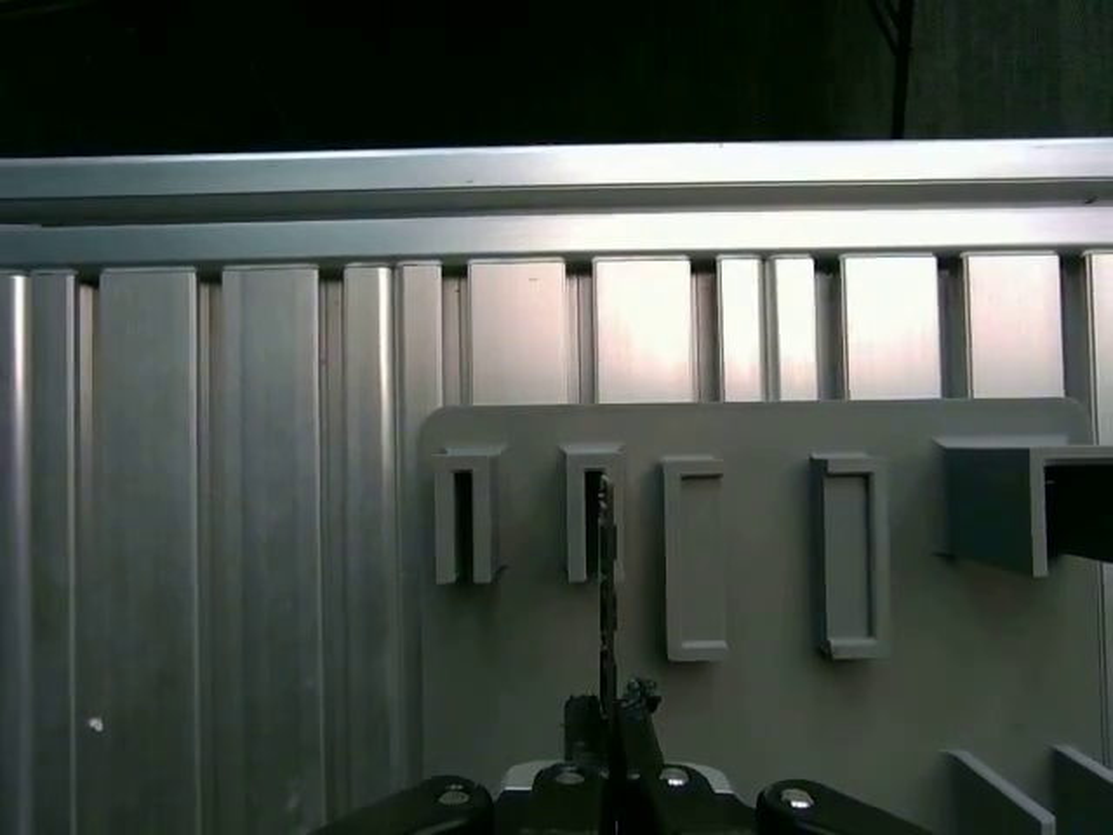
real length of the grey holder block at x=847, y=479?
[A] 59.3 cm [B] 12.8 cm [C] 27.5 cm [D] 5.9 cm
[D]
